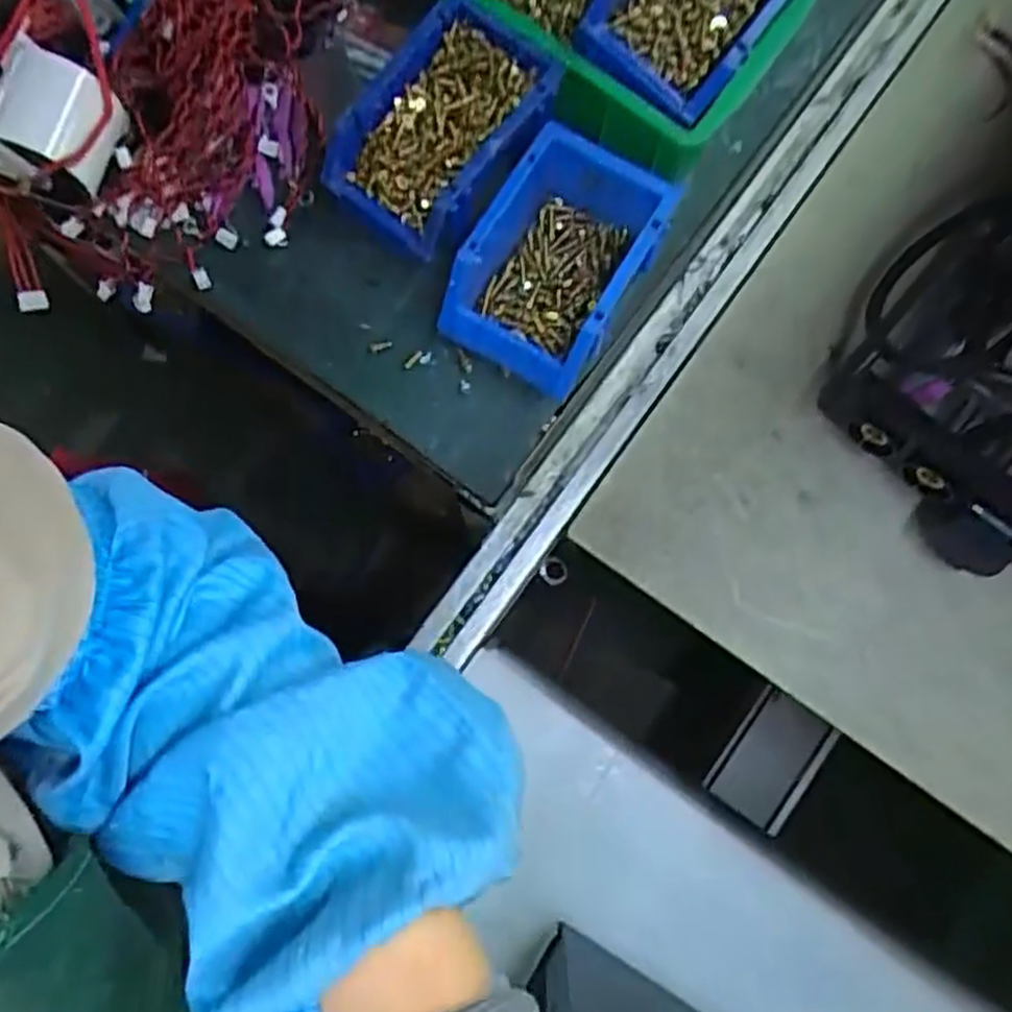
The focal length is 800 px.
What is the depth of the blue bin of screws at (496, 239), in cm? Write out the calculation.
Edges: (613, 153), (490, 361)
Physical span ≈ 17.4 cm
Span in pixels = √((613 - 490)² + (361 - 153)²) = 242 px
Depth = focal length · physical span / span in pixels = 800 · 17.4 / 242 = 57.5 cm
